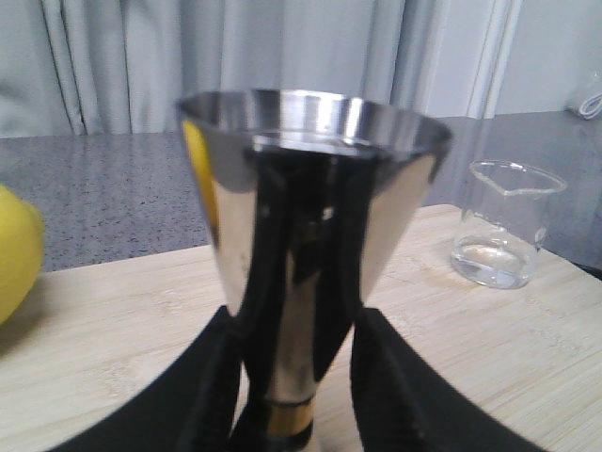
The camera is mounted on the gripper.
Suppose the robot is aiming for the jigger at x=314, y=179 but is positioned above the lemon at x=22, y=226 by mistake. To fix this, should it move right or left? right
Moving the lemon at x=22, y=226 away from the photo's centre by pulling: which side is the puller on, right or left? left
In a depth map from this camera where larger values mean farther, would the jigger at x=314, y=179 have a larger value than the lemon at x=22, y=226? no
